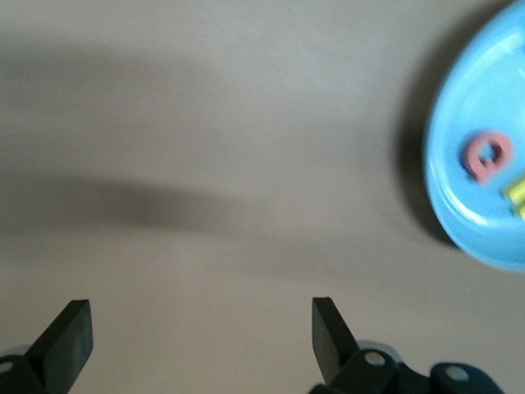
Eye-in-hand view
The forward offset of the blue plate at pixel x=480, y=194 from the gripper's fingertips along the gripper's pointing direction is 11.5 centimetres.
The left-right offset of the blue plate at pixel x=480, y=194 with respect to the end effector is 20.1 centimetres right.
